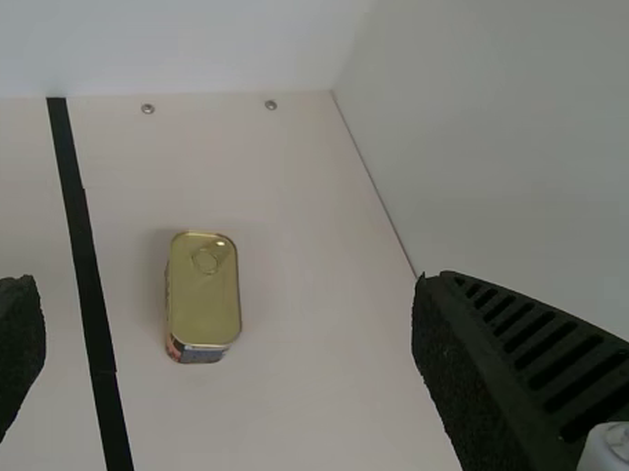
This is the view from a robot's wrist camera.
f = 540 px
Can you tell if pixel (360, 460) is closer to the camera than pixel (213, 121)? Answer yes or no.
yes
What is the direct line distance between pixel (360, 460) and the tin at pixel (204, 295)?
7.2 in
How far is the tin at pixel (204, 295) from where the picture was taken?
16.5 in
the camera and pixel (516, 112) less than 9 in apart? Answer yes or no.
no
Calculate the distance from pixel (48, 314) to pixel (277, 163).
10.9 in
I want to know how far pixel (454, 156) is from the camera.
19.8 in
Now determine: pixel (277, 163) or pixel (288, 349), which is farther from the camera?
pixel (277, 163)
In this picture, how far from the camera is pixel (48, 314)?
16.2 in
